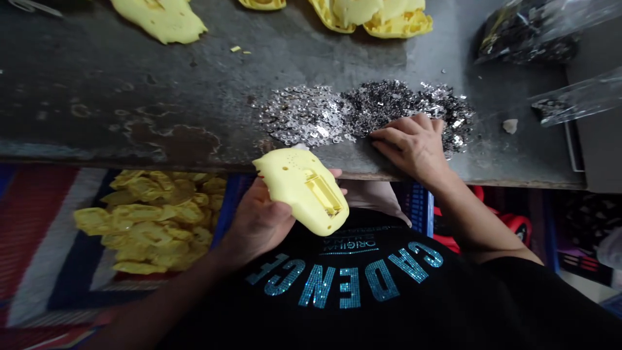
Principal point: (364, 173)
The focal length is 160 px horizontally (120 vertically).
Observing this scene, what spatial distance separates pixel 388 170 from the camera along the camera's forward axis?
0.25 metres

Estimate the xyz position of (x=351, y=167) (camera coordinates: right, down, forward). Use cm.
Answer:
(-2.0, -1.2, 24.1)

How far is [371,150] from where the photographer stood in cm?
25.1

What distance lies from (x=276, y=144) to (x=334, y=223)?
16.8 cm

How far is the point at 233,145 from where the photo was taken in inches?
8.39

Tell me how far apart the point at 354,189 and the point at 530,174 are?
383mm

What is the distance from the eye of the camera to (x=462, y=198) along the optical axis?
0.22 meters

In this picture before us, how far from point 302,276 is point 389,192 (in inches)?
12.05

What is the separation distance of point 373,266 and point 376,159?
0.594 feet

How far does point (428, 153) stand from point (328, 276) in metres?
0.20

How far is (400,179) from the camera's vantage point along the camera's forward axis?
0.25 m

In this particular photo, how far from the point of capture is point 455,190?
22.0 cm

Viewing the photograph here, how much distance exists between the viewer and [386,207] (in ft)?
1.23

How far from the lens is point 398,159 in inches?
8.77

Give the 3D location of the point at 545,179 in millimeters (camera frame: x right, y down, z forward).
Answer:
(387, 18, 337)

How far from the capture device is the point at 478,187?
69.9cm

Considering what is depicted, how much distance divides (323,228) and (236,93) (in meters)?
0.27

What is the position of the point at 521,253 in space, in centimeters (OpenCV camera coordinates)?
(21.0, 14.3, 21.1)
